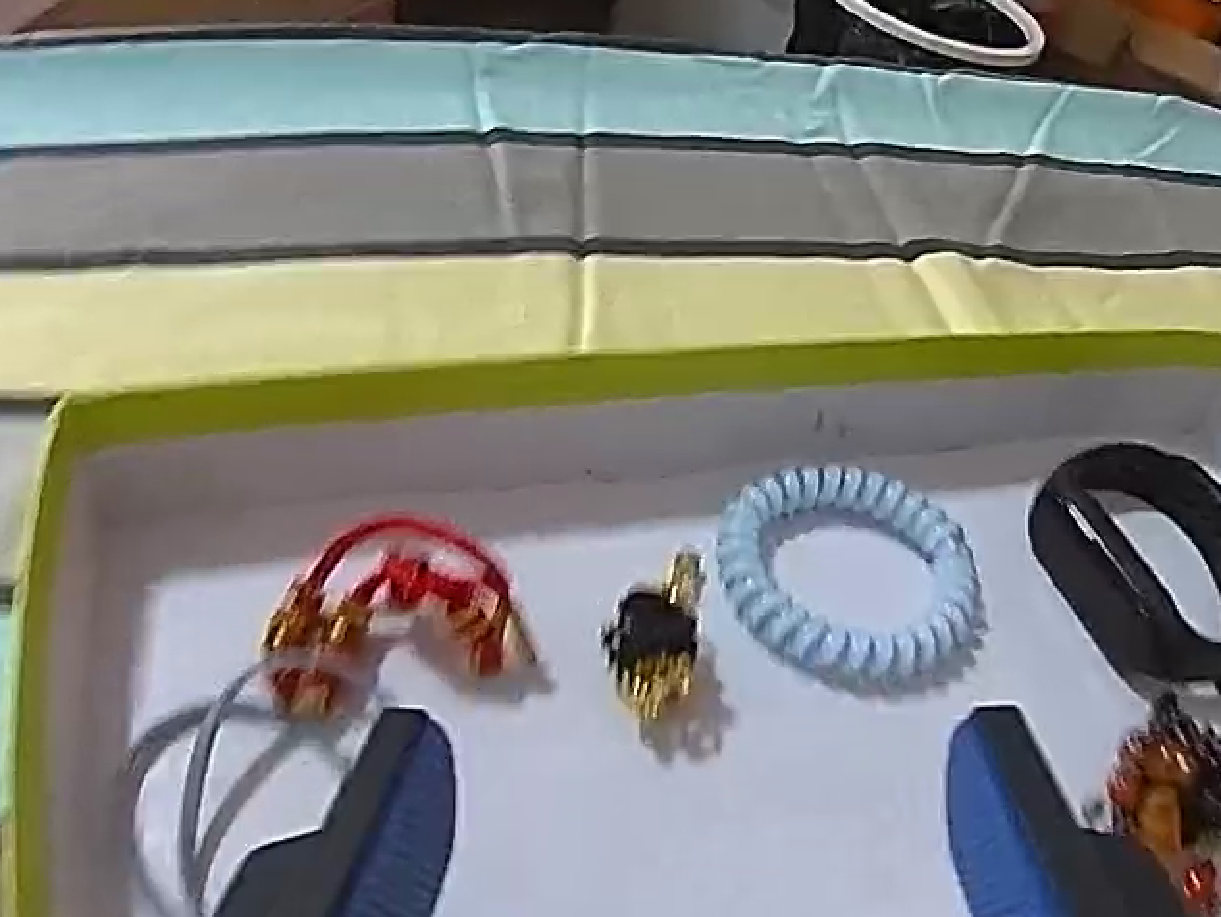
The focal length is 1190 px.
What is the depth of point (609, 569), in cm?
22.9
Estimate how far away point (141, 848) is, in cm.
16.7
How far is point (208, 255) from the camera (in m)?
0.273
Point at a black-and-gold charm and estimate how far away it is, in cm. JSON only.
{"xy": [657, 646], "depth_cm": 20.6}
